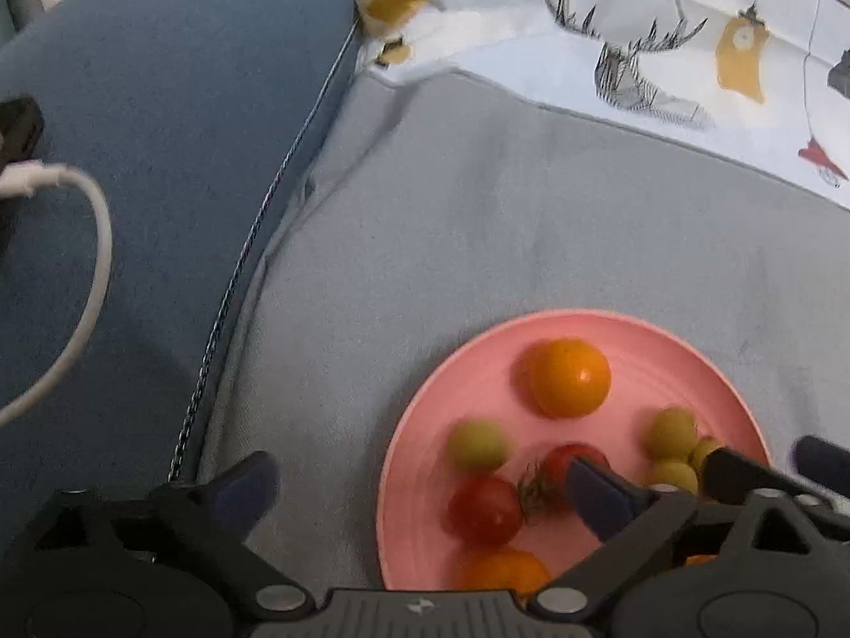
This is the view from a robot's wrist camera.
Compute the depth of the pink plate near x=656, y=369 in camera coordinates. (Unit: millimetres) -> 231 mm.
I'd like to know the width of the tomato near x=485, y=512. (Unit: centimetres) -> 3.1 cm.
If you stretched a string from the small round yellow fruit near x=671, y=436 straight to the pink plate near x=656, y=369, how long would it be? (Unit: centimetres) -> 3.9 cm.
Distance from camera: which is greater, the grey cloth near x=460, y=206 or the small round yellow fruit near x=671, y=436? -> The grey cloth.
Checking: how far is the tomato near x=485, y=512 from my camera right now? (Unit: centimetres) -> 18.6 cm.
